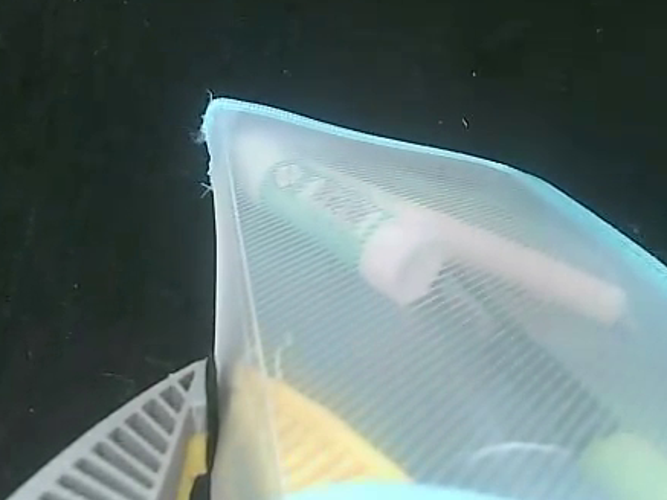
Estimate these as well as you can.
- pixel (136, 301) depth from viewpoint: 0.258 m.
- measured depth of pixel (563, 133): 0.283 m.
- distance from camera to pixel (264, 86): 0.272 m.
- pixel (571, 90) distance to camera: 0.285 m.
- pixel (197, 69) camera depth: 0.269 m.
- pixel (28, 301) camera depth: 0.253 m.
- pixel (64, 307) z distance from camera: 0.254 m.
